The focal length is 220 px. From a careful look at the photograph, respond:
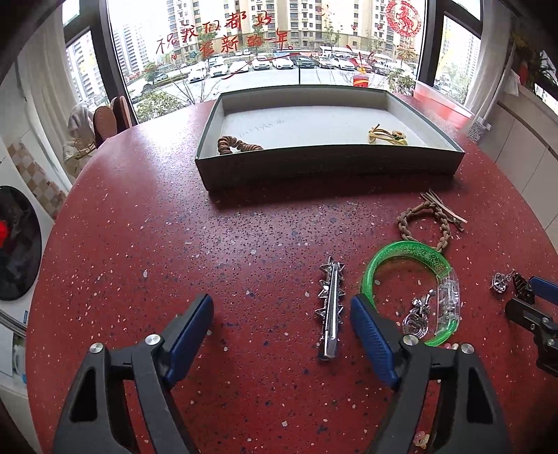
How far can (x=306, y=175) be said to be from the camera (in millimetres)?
182

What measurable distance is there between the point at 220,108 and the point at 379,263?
298 mm

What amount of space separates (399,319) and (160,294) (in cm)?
15.9

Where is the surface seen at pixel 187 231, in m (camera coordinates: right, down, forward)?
(-0.075, -0.006, 0.161)

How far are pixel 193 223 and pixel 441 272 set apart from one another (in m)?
0.20

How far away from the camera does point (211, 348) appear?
0.359 ft

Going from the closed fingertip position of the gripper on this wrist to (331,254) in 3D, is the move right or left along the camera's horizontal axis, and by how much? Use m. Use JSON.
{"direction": "right", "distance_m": 0.034}

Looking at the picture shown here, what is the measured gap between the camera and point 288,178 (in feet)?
0.61

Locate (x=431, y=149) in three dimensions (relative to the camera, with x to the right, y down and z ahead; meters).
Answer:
(0.152, -0.090, 0.165)

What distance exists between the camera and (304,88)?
11.23 inches

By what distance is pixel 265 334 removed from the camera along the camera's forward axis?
115 millimetres

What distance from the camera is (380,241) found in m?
0.15

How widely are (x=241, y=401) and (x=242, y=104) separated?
1.191ft

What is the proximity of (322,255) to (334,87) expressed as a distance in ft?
1.00

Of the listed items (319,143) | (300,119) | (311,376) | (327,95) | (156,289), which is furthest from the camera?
(327,95)

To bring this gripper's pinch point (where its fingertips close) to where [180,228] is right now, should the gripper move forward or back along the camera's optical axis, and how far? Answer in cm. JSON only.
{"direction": "forward", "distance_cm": 3.2}

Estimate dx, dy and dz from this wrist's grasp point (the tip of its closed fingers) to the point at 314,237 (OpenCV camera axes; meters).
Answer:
(0.024, -0.036, 0.022)

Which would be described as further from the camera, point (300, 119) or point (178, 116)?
point (178, 116)

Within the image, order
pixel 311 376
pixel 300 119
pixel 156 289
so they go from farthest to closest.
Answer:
pixel 300 119 → pixel 156 289 → pixel 311 376

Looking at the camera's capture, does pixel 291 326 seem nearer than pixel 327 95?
Yes

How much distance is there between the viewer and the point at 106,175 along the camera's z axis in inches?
9.16

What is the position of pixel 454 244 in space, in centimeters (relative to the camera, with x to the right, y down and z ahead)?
(14.9, 0.5, 14.2)

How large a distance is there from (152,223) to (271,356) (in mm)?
149

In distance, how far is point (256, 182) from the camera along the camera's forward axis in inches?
7.15

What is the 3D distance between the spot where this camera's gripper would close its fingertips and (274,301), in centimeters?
0.7

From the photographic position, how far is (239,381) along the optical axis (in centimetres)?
9.8
